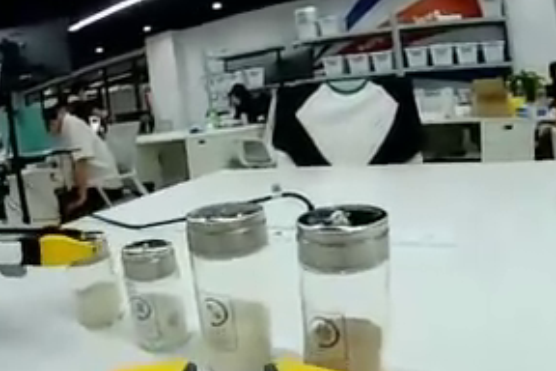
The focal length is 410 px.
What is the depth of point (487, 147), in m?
2.329
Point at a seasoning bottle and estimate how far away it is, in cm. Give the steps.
Position in the image: (226, 236)
Endpoints: (197, 294), (263, 289)
Size in pixels = sqrt((263 - 197)^2 + (294 - 289)^2) = 66 px
Physical size ≈ 4.4 cm
Distance from the camera = focal length * physical size / size in pixels = 410 * 4.4 / 66 = 27.3 cm
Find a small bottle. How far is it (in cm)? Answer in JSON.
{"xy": [342, 238], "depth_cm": 20.3}
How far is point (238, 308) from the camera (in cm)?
25.9
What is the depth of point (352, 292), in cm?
20.7
